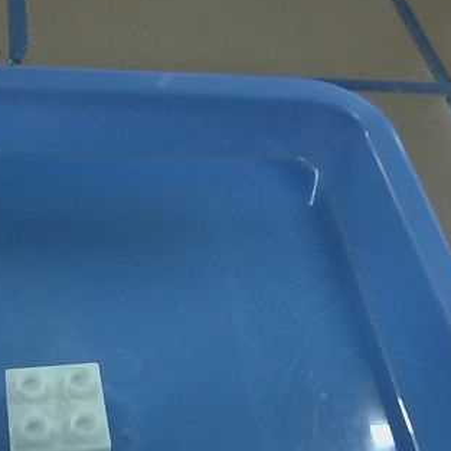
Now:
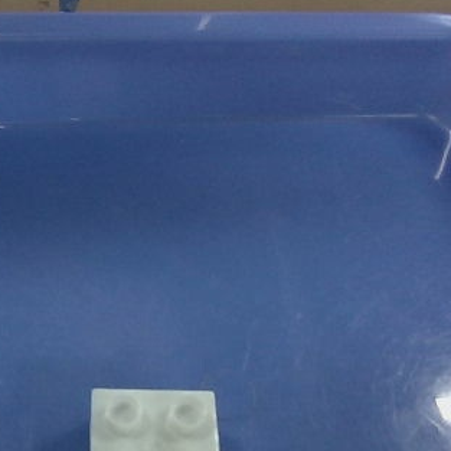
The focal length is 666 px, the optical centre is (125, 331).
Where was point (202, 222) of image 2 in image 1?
[112, 235]
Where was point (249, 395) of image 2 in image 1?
[136, 368]
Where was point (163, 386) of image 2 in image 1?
[70, 359]
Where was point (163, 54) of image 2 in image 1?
[86, 101]
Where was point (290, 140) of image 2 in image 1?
[188, 173]
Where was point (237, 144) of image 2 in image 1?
[145, 175]
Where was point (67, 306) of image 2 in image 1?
out of view
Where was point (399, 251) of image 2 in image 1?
[265, 263]
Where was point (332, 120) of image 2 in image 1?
[224, 158]
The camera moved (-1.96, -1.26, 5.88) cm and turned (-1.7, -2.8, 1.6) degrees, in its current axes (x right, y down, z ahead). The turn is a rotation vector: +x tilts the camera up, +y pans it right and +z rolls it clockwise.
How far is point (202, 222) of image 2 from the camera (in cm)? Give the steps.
In image 1: (112, 235)
Lens distortion: small
Corrected for the turn = (112, 235) rotated by (1.7, 2.8, -1.6) degrees = (142, 215)
Shift in x = 142 - 202 = -60 px
Pixels from centre = 142 - 125 = 17 px
Depth = (focal length * move right - pixels from centre * move ahead) / shift = (666 * (-1.96) - 17 * 5.88) / (-60) = (-1305.36 - 99.96) / (-60) = -1405.32 / (-60) = 23.4 cm
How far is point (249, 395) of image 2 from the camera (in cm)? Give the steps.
In image 1: (136, 368)
Lens distortion: small
Corrected for the turn = (136, 368) rotated by (1.7, 2.8, -1.6) degrees = (169, 347)
Shift in x = 169 - 249 = -80 px
Pixels from centre = 169 - 125 = 44 px
Depth = (focal length * move right - pixels from centre * move ahead) / shift = (666 * (-1.96) - 44 * 5.88) / (-80) = (-1305.36 - 258.72) / (-80) = -1564.08 / (-80) = 19.6 cm
